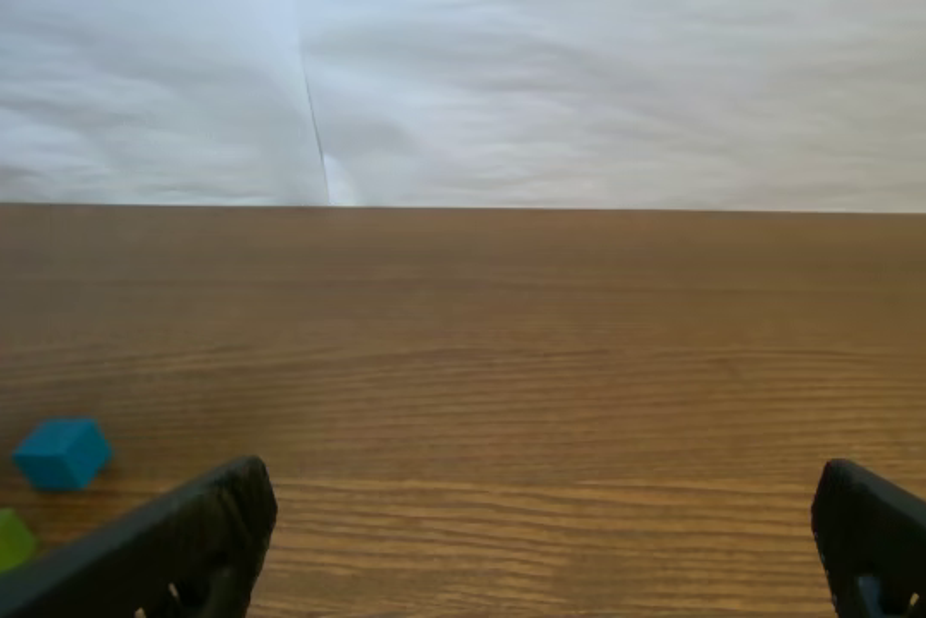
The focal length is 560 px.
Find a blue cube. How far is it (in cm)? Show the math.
Location: (60, 455)
Endpoints: (37, 427), (89, 479)
Apparent span = √((89 - 37)² + (479 - 427)²) = 74 px
Physical span ≈ 4.0 cm
Distance = focal length · physical span / apparent span = 560 · 4.0 / 74 = 30.3 cm
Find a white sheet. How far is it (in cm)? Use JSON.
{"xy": [606, 103], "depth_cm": 57.2}
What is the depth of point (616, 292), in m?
0.489
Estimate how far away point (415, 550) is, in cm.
27.8
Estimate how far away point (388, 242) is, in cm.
56.2
